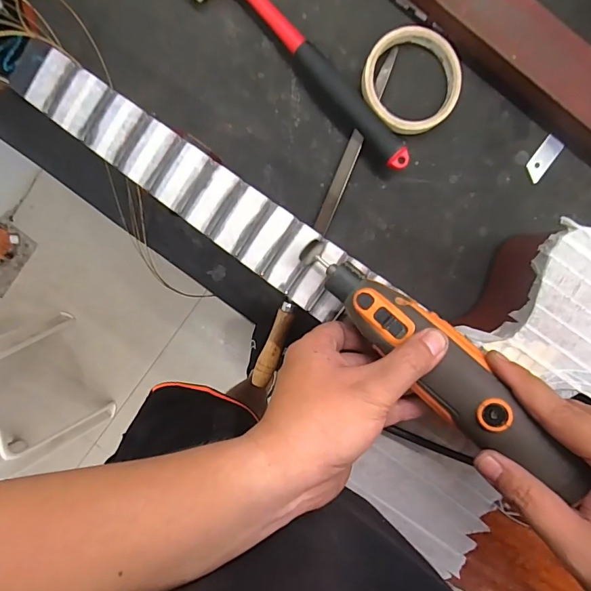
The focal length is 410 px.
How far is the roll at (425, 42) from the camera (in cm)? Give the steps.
Edges: (411, 25), (411, 135)
Physical size ≈ 10.2 cm
Size in pixels = 135 − 25 = 110 px
Depth = focal length × physical size / size in pixels = 410 × 10.2 / 110 = 38.0 cm
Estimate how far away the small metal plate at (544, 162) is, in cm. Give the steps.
Edges: (559, 140), (529, 179)
Physical size ≈ 4.7 cm
Size in pixels = √((559 − 529)² + (179 − 140)²) = 49 px
Depth = focal length × physical size / size in pixels = 410 × 4.7 / 49 = 39.3 cm
